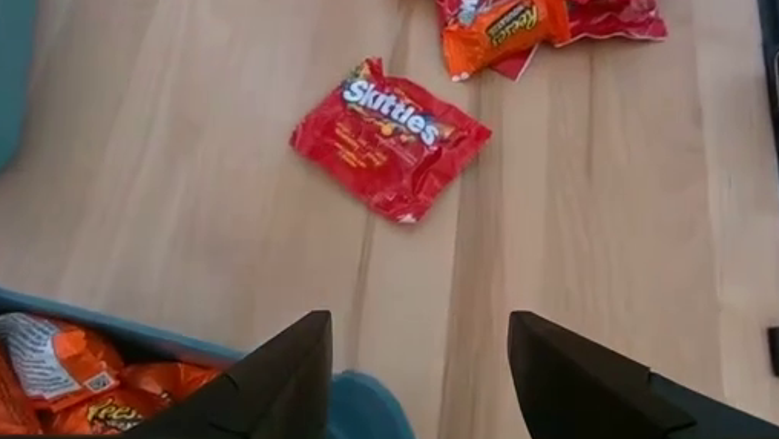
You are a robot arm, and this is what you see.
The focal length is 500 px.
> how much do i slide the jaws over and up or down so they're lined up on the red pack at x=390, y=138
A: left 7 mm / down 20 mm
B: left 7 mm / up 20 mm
B: left 7 mm / up 20 mm
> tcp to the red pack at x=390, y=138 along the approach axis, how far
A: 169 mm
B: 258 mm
A: 169 mm
